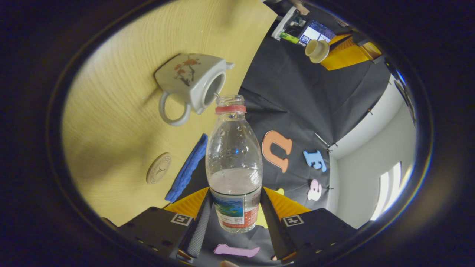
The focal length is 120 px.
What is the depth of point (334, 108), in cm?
104.8
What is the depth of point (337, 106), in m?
1.017
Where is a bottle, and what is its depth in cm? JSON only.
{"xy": [233, 150], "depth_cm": 10.3}
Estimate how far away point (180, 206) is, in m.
0.082
